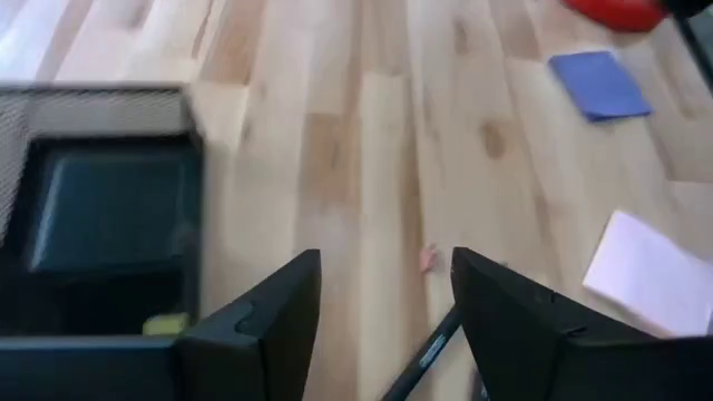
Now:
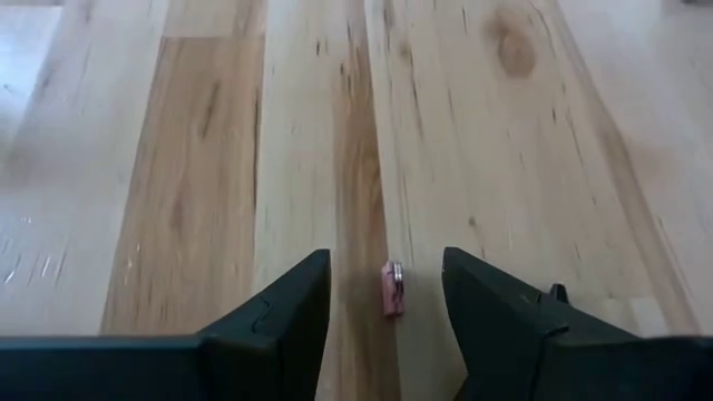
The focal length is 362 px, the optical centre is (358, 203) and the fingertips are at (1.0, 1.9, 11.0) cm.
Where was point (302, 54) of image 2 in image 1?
[380, 131]
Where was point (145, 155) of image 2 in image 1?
[303, 175]
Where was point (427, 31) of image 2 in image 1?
[448, 126]
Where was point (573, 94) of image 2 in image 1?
[522, 173]
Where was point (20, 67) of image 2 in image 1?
[230, 120]
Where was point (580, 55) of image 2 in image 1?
[530, 151]
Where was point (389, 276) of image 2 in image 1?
[429, 250]
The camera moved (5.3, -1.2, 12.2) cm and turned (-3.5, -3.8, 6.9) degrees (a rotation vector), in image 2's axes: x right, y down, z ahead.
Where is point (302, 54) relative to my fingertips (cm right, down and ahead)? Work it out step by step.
Match in image 1: (380, 131)
Lens distortion: small
With the camera's turn undone = (380, 131) rotated by (3.5, 3.8, -6.9) degrees = (394, 104)
Disparity in x = 394 − 302 = 92 px
Pixels from centre = 394 − 358 = 36 px
Depth = (focal length × move right − pixels from centre × move ahead) ÷ disparity = (362 × 5.3 − 36 × 12.2) ÷ 92 = (1918.6 − 439.2) ÷ 92 = 1479.4 ÷ 92 = 16.1 cm
Right of the camera = (x − centre x) × depth ÷ focal length = (302 − 358) × 16.1 ÷ 362 = -2.5 cm
Down from the camera = (y − centre y) × depth ÷ focal length = (54 − 203) × 16.1 ÷ 362 = -6.6 cm
Offset = (right, down, depth) − fingertips = (-2.5, -6.6, 16.1) − (1.0, 1.9, 11.0) = (-3.5, -8.5, 5.1) cm
Between the fingers? no
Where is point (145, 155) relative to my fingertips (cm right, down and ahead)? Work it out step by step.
Match in image 1: (303, 175)
Lens distortion: small
With the camera's turn undone = (303, 175) rotated by (3.5, 3.8, -6.9) degrees = (323, 158)
Disparity in x = 323 − 145 = 178 px
Pixels from centre = 323 − 358 = -35 px
Depth = (focal length × move right − pixels from centre × move ahead) ÷ disparity = (362 × 5.3 − (-35) × 12.2) ÷ 178 = (1918.6 − (-427)) ÷ 178 = 2345.6 ÷ 178 = 13.2 cm
Right of the camera = (x − centre x) × depth ÷ focal length = (145 − 358) × 13.2 ÷ 362 = -7.8 cm
Down from the camera = (y − centre y) × depth ÷ focal length = (155 − 203) × 13.2 ÷ 362 = -1.8 cm
Offset = (right, down, depth) − fingertips = (-7.8, -1.8, 13.2) − (1.0, 1.9, 11.0) = (-8.8, -3.7, 2.2) cm
Between the fingers? no
